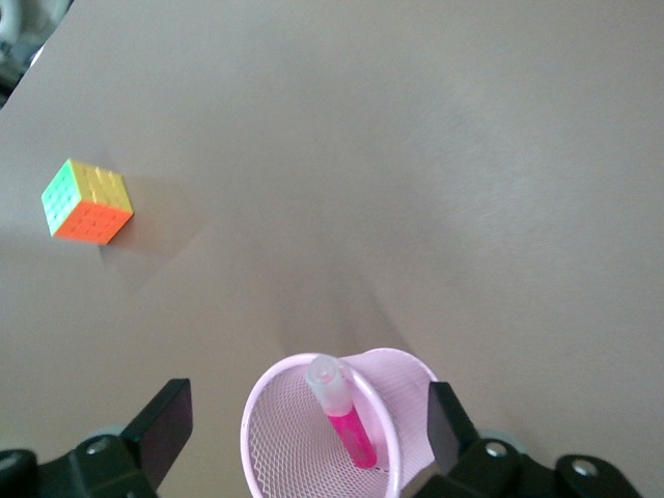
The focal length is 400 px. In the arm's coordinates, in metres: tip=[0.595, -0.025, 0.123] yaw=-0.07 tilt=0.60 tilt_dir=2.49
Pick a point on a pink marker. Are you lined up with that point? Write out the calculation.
Pink marker: at (350, 425)
Where the gripper would land if lowered vertically: (339, 398)
Offset right in the image: about -0.010 m (measured in the arm's xy plane; from this camera angle, the point appears right of the landing spot)
Offset up in the image: about -0.018 m
Image right, in the arm's axes = (cos(yaw), sin(yaw)) = (cos(-0.07), sin(-0.07)) = (0.998, -0.070)
Image up, in the arm's axes = (-sin(yaw), cos(yaw)) = (0.070, 0.998)
Move = offset right * image right + offset up * image up = -0.010 * (0.998, -0.070) + (-0.018) * (0.070, 0.998) = (-0.011, -0.017) m
Target = tip + move = (0.595, -0.025) + (-0.011, -0.017) = (0.584, -0.042) m
Length of the move = sqrt((-0.011)^2 + (-0.017)^2) = 0.02025 m
Lined up (within 0.02 m)? 0.02025 >= 0.02, so no
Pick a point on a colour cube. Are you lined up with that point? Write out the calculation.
Colour cube: at (87, 201)
Where the gripper would land if lowered vertically: (339, 398)
Offset right in the image: about -0.305 m
Offset up in the image: about 0.169 m
Image right, in the arm's axes = (cos(yaw), sin(yaw)) = (cos(-0.07), sin(-0.07)) = (0.998, -0.070)
Image up, in the arm's axes = (-sin(yaw), cos(yaw)) = (0.070, 0.998)
Move = offset right * image right + offset up * image up = -0.305 * (0.998, -0.070) + 0.169 * (0.070, 0.998) = (-0.293, 0.190) m
Target = tip + move = (0.595, -0.025) + (-0.293, 0.190) = (0.302, 0.165) m
Length of the move = sqrt((-0.293)^2 + 0.190^2) = 0.349 m
Lined up (within 0.02 m)? 0.349 >= 0.02, so no
